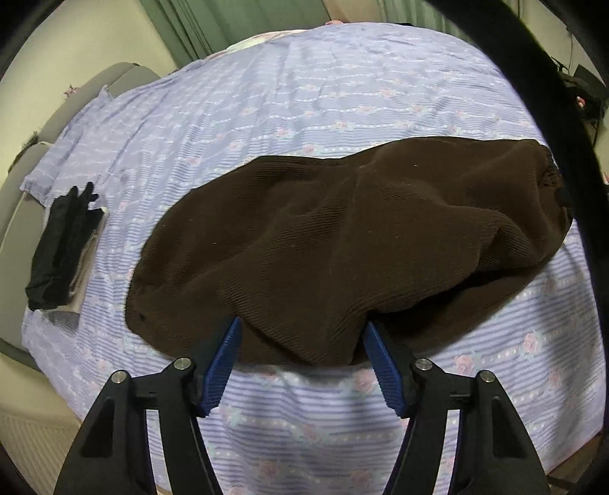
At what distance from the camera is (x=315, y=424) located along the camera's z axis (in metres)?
0.16

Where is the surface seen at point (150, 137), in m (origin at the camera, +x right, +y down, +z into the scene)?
(-0.426, -0.342, 0.494)

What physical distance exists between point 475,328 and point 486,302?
1.26 inches

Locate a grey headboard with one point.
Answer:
[23, 213]

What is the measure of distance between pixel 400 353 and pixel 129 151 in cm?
79.2

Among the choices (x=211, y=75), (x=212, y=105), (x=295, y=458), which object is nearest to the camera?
(x=295, y=458)

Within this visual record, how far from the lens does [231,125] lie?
1.237ft

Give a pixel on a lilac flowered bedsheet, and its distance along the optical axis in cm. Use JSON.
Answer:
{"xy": [304, 95], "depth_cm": 36.6}

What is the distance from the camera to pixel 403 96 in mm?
312

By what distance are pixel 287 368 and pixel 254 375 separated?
0.111 ft

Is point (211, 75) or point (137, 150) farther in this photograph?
point (211, 75)

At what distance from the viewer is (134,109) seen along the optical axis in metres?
0.63

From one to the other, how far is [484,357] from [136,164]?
729mm

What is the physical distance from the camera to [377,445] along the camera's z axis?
0.467 ft

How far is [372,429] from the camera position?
0.494 ft

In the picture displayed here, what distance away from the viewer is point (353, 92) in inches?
13.41

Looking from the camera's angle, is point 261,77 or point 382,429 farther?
point 261,77

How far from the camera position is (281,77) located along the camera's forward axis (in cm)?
42.9

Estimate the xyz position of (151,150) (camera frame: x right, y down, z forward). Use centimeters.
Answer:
(-37.4, -26.9, 44.9)
